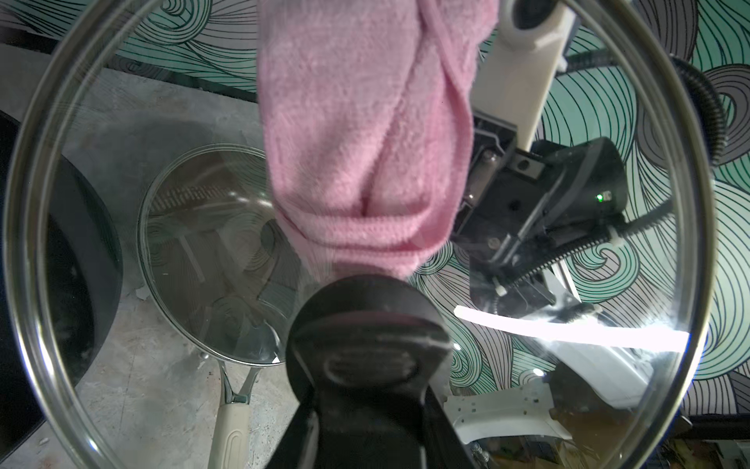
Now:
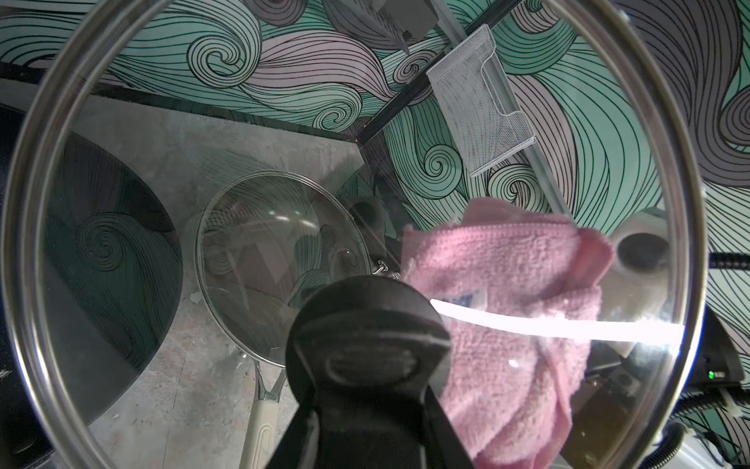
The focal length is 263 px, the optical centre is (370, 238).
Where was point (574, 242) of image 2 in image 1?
moved
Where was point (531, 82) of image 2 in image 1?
hidden
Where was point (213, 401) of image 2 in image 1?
[171, 408]
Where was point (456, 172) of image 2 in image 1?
hidden
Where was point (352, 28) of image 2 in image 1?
out of view
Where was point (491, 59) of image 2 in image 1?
hidden
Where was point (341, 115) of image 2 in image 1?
hidden
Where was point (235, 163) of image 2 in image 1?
[185, 136]
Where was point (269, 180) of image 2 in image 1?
[228, 156]
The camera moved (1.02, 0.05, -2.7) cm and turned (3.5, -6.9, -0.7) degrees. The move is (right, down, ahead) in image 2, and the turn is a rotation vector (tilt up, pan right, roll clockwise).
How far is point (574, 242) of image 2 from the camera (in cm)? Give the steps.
Match in image 1: it moved, so can't triangulate
Depth ≈ 11.6 cm
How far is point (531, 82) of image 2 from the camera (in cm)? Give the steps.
Match in image 1: hidden, so can't triangulate
Depth ≈ 60.4 cm
